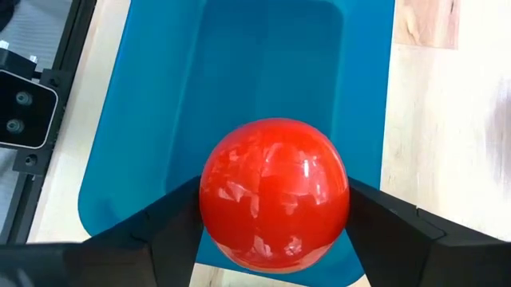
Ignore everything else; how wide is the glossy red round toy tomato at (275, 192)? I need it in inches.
2.0

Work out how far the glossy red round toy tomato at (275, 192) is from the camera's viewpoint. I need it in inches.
3.2

